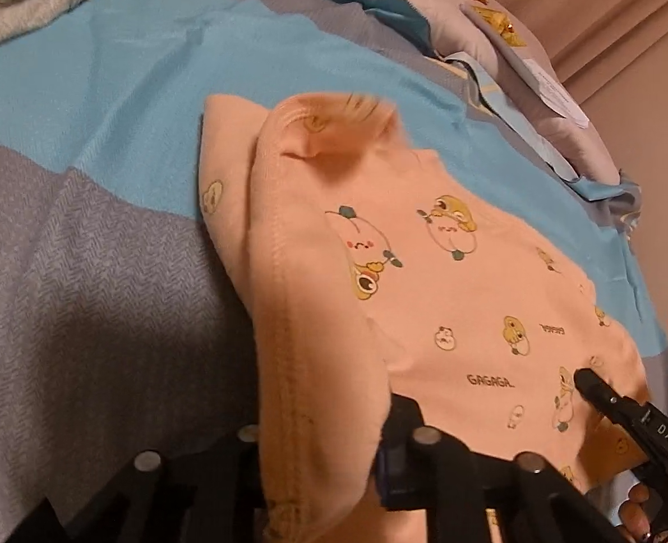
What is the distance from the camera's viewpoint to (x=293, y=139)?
0.140m

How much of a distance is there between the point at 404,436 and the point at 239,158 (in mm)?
114

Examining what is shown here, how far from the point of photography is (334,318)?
3.47 inches

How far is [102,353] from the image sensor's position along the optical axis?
0.092m

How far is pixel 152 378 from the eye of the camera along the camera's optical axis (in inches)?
3.83

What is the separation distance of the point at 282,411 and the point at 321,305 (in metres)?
0.029

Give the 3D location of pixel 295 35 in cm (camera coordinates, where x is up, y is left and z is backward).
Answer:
(18.6, 3.2, -22.4)

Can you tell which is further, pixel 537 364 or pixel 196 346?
pixel 537 364

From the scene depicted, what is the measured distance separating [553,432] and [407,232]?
157mm

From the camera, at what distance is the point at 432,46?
365 millimetres

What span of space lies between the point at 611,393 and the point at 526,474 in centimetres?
18.9

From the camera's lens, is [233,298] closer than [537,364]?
Yes

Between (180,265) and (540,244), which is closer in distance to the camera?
(180,265)

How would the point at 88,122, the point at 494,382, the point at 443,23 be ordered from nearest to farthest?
the point at 88,122
the point at 494,382
the point at 443,23

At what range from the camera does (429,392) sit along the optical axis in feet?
0.439

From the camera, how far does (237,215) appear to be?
0.380 feet

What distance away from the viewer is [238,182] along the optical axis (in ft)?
0.399

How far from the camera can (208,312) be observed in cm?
11.7

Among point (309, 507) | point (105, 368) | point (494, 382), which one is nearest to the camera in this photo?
point (309, 507)

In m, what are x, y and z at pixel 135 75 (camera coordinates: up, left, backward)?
(0.104, 0.105, -0.137)

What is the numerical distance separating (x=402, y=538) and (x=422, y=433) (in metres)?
0.065

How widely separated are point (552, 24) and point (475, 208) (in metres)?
1.340

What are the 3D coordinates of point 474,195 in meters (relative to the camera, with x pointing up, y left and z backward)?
(0.056, -0.102, -0.234)
